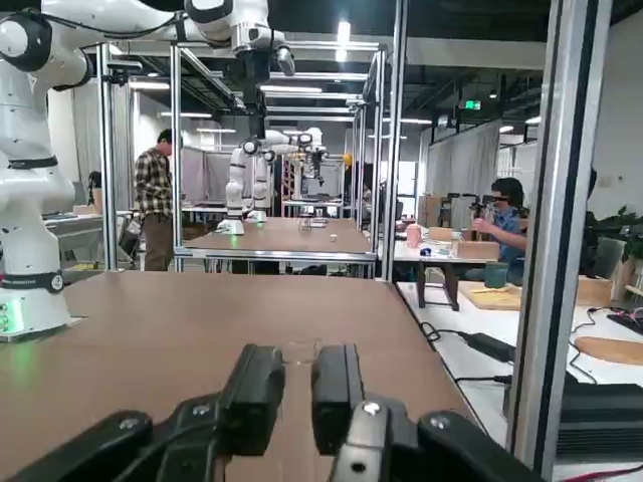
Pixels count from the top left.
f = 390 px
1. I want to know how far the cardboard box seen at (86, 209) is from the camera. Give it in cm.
Approx. 406.6 centimeters.
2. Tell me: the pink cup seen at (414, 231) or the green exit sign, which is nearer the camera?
The pink cup.
